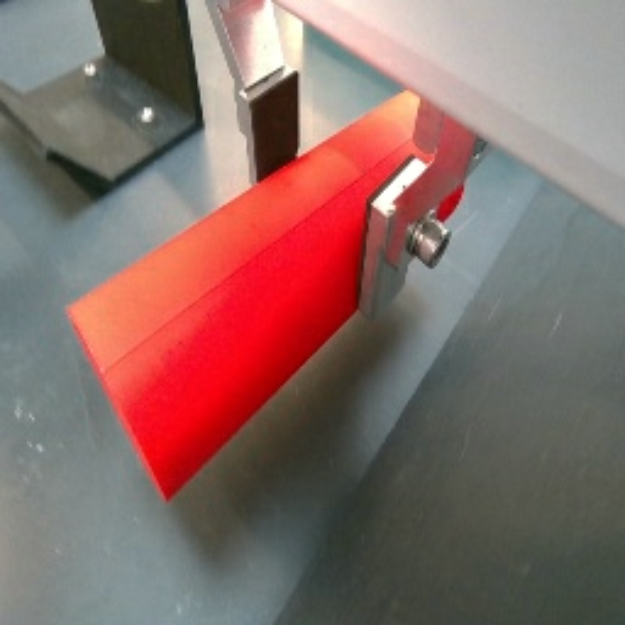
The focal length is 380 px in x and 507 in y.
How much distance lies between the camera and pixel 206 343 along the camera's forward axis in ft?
0.370

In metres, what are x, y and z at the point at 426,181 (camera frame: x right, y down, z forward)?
(0.038, -0.031, 0.119)

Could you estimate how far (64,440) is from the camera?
0.538ft

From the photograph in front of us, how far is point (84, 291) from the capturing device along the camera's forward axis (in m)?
0.204

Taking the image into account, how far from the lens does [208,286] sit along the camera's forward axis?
0.117 metres

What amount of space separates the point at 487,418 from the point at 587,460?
0.034 metres

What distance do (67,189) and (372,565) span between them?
24.7 cm

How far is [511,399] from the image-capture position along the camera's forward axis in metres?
0.128

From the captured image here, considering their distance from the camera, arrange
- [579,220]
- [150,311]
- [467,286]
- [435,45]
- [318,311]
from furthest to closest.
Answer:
[467,286], [579,220], [318,311], [150,311], [435,45]

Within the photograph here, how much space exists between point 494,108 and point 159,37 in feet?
0.848

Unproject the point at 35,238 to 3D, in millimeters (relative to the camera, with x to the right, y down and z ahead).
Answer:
(-160, -33, 223)

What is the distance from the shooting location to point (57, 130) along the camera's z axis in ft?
0.826

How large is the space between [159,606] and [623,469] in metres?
0.144

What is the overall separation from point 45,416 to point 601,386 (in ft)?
0.696

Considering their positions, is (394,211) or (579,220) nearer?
(394,211)

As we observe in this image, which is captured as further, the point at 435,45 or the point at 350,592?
the point at 350,592

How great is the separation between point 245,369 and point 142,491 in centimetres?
7.2

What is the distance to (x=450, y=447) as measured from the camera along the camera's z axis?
13.0 centimetres

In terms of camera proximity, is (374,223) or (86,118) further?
(86,118)

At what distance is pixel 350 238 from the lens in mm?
139

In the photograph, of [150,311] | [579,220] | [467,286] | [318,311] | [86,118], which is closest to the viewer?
[150,311]

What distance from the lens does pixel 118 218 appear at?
232mm

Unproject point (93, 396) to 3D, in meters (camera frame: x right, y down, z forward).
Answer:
(-0.098, 0.029, 0.174)
